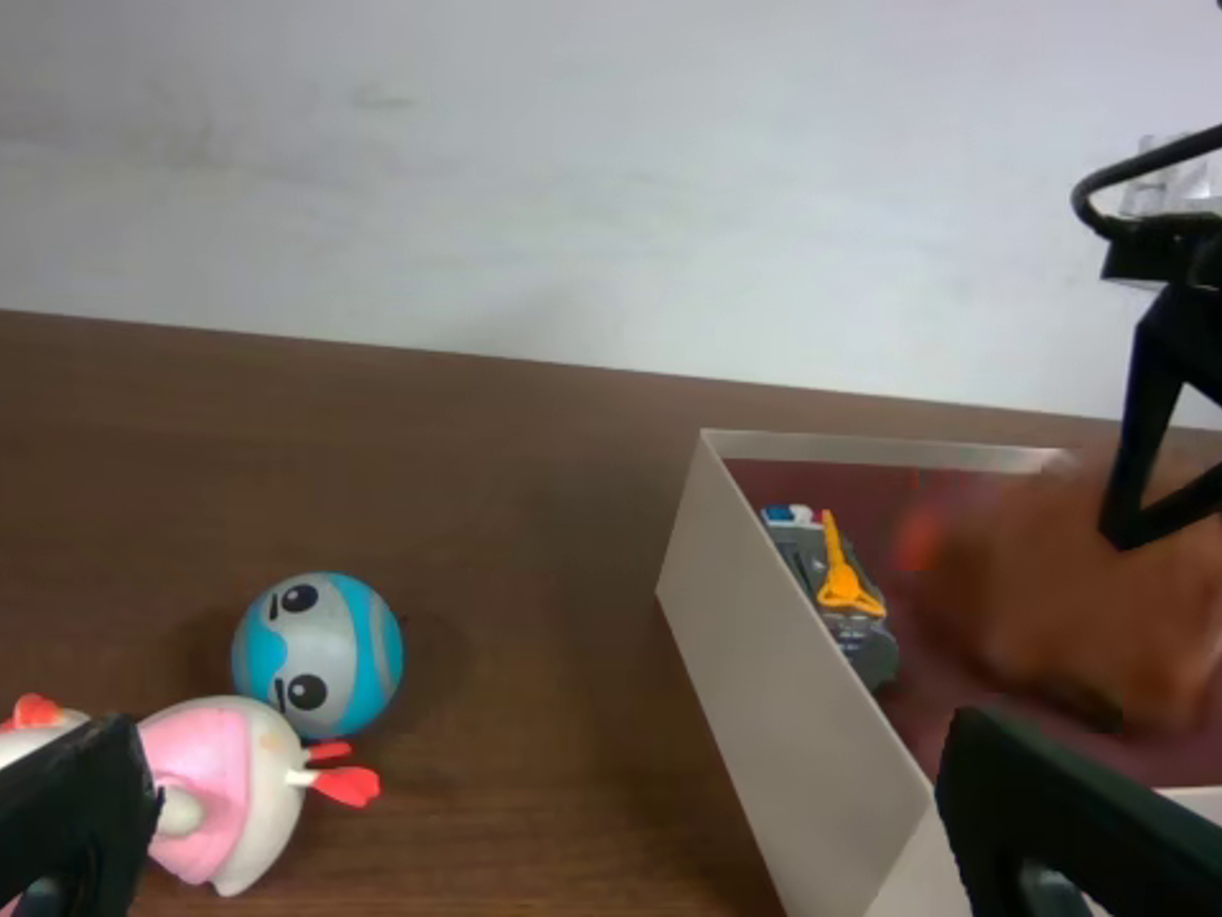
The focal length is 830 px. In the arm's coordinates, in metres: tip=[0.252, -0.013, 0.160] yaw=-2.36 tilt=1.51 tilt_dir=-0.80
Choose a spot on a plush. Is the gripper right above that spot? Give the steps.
Plush: at (1075, 612)
Spot straight below the gripper: below the picture
Offset right in the picture ~ 0.214 m
Offset up in the picture ~ 0.175 m
Picture right, in the arm's axes = (cos(yaw), sin(yaw)) = (cos(-2.36), sin(-2.36)) = (-0.710, -0.704)
Picture up, in the arm's axes = (-sin(yaw), cos(yaw)) = (0.704, -0.710)
Move = offset right * picture right + offset up * picture up = 0.214 * (-0.710, -0.704) + 0.175 * (0.704, -0.710) = (-0.029, -0.275) m
New position = tip + move = (0.252, -0.013) + (-0.029, -0.275) = (0.223, -0.288) m
Length of the move = sqrt((-0.029)**2 + (-0.275)**2) = 0.277 m
Lined up (within 0.02 m)? 0.277 >= 0.02, so no
